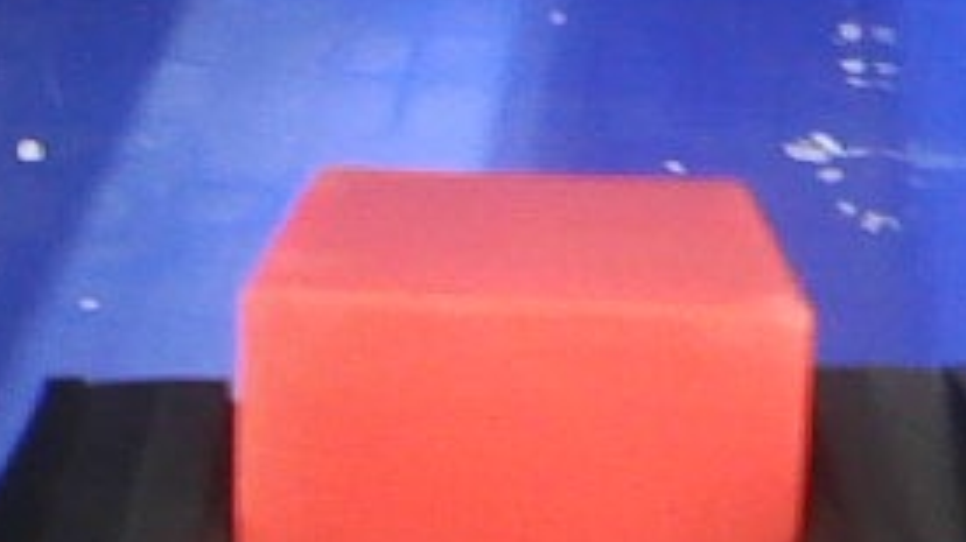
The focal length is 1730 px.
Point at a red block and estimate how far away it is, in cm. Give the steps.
Position in the image: (523, 386)
Edge pixels: (235, 490), (798, 510)
Size in the image = √((798 - 235)² + (510 - 490)²) = 563 px
Actual size ≈ 3.4 cm
Depth = focal length × actual size / size in the image = 1730 × 3.4 / 563 = 10.4 cm
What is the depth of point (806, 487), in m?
0.105
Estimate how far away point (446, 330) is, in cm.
10.3
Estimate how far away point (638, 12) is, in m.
0.598
